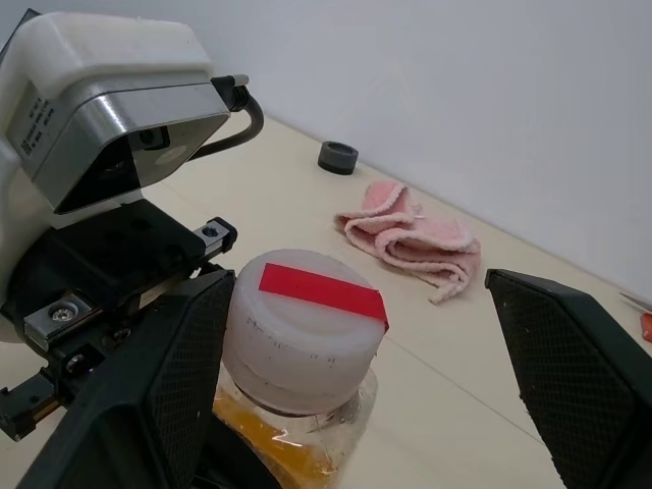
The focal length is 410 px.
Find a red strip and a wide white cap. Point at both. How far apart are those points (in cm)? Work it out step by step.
Red strip: pixel (283, 280), depth ≈ 10.3 cm
Wide white cap: pixel (297, 356), depth ≈ 9.0 cm
Offset in the image plane ≈ 1.6 cm
Depth offset = 10.3 − 9.0 = 1.3 cm
Distance = √(offset in the image plane² + depth offset²) = √(1.6² + 1.3²) = 2.1 cm
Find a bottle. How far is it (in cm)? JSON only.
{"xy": [297, 386], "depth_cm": 9.3}
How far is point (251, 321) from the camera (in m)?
0.092
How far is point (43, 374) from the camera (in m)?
0.116
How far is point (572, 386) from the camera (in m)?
0.068
